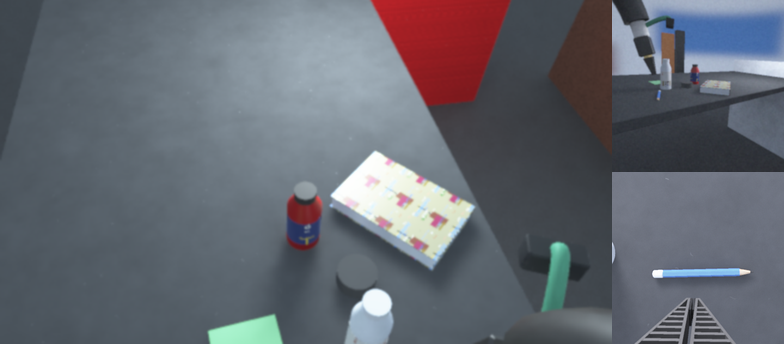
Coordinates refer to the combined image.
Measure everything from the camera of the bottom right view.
Operator: Along the approach direction, how far must the gripper still advance to reach the pencil?
a: 11.7 cm
b: 2.6 cm
c: 7.1 cm
d: 4.3 cm
Robot: c
